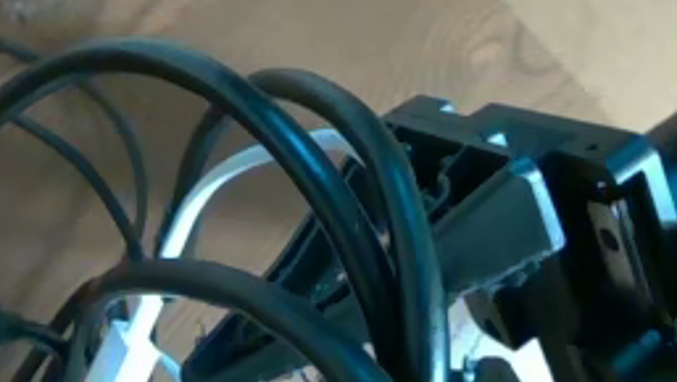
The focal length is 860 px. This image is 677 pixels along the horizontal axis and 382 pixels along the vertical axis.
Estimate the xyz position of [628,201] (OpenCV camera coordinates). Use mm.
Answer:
(61, 2, 175)

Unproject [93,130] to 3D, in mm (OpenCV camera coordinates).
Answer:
(-120, -31, 437)

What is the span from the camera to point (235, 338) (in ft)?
0.614

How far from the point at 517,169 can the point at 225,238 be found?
0.309 m

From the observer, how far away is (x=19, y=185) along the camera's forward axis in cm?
39.2

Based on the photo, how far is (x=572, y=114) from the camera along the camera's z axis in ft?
2.806

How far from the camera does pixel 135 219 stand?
1.386 feet

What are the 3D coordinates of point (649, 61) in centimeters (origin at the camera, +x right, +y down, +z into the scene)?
(32.7, -13.5, 86.6)

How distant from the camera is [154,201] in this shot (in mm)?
438

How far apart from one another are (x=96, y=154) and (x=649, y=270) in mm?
312

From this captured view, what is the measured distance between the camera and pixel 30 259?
0.377m

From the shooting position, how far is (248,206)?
48.0 cm

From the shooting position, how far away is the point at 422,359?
87 millimetres

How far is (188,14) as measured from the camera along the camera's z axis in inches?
20.99

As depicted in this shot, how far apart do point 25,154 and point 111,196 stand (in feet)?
0.142
